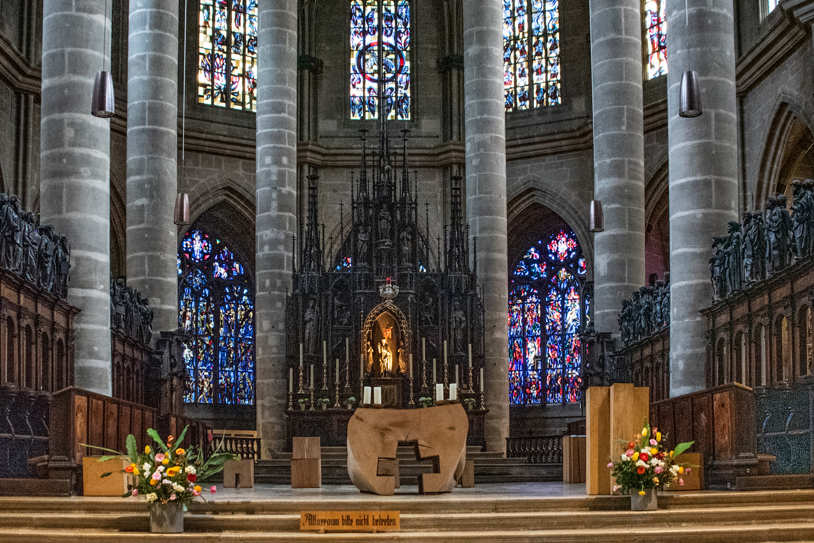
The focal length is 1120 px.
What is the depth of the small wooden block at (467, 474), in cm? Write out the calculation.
Endpoints: (467, 457), (467, 488)
Real size ≈ 40.3 cm
Size in pixels = 488 - 457 = 31 px
Depth = focal length × real size / size in pixels = 1120 × 40.3 / 31 = 1456.0 cm
